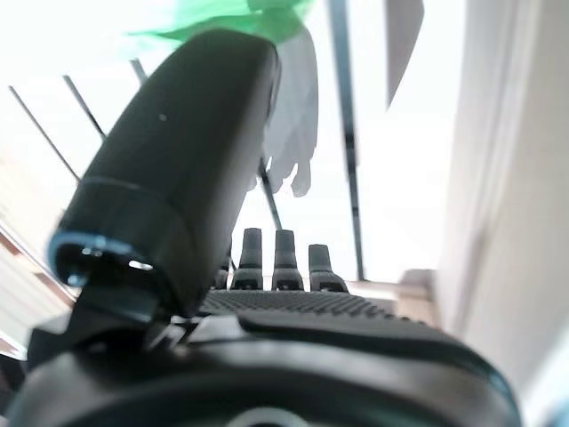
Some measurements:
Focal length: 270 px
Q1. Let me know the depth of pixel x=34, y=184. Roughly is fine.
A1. 32 cm

